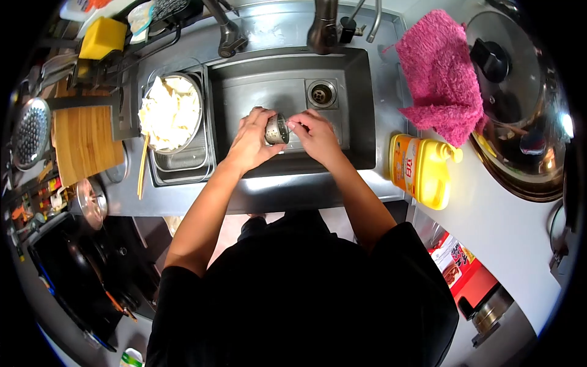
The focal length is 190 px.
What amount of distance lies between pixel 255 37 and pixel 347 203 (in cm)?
49.5

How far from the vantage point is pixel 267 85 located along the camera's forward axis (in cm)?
60.7

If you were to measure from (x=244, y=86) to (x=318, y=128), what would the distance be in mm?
406

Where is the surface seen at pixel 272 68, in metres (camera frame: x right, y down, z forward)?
(-0.066, -0.421, 0.584)

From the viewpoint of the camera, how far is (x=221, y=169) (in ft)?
1.162

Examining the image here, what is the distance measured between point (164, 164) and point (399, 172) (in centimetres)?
71.0

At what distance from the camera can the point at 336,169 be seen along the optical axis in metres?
0.385

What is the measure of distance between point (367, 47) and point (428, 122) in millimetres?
322

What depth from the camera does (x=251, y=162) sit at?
0.380 meters

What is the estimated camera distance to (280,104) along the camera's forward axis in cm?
63.4

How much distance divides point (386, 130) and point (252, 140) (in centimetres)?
36.8

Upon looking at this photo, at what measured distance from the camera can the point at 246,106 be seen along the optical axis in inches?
24.99

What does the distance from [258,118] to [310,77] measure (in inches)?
14.52

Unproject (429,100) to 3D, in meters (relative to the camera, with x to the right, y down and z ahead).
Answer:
(0.250, -0.153, 0.245)

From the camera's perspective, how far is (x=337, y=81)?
609mm

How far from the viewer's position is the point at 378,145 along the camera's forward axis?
0.484m

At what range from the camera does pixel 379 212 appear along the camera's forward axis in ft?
1.193

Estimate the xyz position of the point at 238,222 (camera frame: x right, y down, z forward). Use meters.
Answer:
(-0.370, 0.259, 1.277)
